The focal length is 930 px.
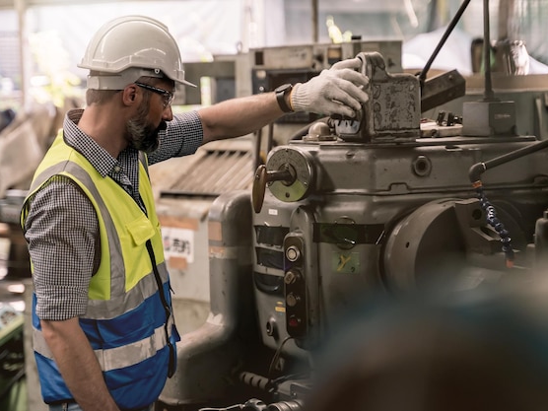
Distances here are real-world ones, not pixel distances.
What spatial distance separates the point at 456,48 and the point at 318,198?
349 cm

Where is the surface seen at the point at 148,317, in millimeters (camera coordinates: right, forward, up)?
(-330, 2447, -295)

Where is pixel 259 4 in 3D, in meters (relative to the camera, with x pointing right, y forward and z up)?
(-0.13, 8.50, 1.83)

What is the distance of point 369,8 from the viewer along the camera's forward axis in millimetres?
8952

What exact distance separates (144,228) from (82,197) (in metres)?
0.22

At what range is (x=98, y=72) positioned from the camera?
8.11 feet

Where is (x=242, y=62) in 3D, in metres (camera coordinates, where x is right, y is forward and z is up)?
(-0.16, 4.71, 0.72)

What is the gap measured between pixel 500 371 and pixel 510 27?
3.04 m

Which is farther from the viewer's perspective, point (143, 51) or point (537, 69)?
point (537, 69)

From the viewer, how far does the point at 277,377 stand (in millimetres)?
3000

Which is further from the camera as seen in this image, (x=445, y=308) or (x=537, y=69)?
(x=537, y=69)

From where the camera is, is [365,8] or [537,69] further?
[365,8]

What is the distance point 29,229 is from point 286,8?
22.3 ft

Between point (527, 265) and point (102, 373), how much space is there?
1.11 m

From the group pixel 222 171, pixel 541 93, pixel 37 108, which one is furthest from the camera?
pixel 37 108

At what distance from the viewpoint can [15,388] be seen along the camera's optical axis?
4.53 metres

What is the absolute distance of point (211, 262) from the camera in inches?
128

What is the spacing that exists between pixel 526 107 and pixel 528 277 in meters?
1.81

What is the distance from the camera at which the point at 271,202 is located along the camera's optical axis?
9.48ft

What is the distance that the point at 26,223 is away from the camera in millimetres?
2361

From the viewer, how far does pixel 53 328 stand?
2.25m

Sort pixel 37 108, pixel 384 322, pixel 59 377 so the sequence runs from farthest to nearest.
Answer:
pixel 37 108 > pixel 59 377 > pixel 384 322

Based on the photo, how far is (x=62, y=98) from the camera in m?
8.60
